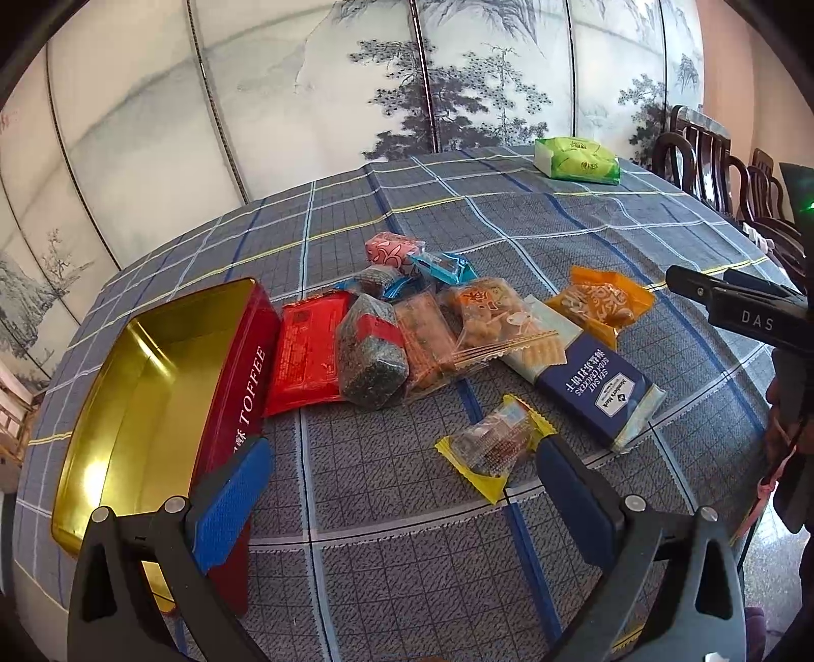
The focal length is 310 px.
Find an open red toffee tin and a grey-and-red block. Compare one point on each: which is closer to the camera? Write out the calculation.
Open red toffee tin: at (152, 397), depth ~ 21.8 cm
Grey-and-red block: at (372, 352), depth ~ 16.5 cm
Compare the depths: 16.5 < 21.8
Closer: grey-and-red block
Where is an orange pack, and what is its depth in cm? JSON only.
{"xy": [601, 301], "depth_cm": 18.2}
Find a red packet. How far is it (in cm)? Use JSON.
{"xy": [306, 352], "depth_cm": 21.0}
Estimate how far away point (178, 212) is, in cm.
61.8
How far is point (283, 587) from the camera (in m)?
0.118
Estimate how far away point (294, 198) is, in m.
0.496
